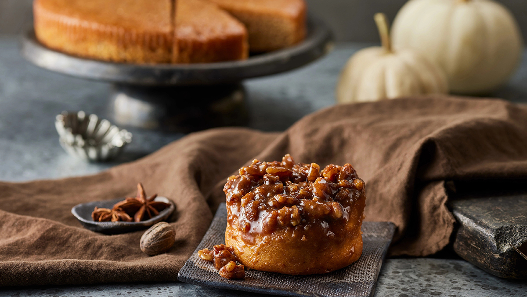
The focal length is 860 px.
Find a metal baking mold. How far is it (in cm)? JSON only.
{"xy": [90, 136], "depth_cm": 73.2}
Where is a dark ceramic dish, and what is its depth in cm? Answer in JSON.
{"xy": [117, 225], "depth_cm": 57.5}
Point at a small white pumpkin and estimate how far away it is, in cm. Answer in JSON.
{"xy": [388, 72], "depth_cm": 79.3}
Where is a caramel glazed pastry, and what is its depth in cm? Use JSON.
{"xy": [295, 216], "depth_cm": 51.6}
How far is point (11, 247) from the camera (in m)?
0.552
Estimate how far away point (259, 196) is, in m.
0.530
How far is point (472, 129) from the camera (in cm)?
61.1
